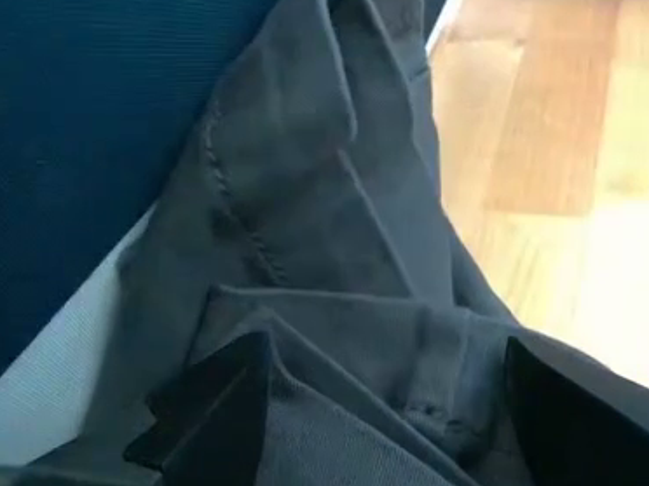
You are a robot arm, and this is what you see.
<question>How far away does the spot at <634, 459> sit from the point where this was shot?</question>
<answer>The spot at <634, 459> sits about 2.6 in away.</answer>
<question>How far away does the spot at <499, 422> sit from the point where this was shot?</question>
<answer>The spot at <499, 422> sits about 4.3 in away.</answer>
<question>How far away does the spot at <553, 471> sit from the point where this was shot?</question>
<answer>The spot at <553, 471> sits about 3.3 in away.</answer>
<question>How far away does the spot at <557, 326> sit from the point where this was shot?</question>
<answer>The spot at <557, 326> sits about 9.1 in away.</answer>
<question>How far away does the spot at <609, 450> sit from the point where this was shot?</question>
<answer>The spot at <609, 450> sits about 2.8 in away.</answer>
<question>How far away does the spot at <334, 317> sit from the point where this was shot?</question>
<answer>The spot at <334, 317> sits about 4.5 in away.</answer>
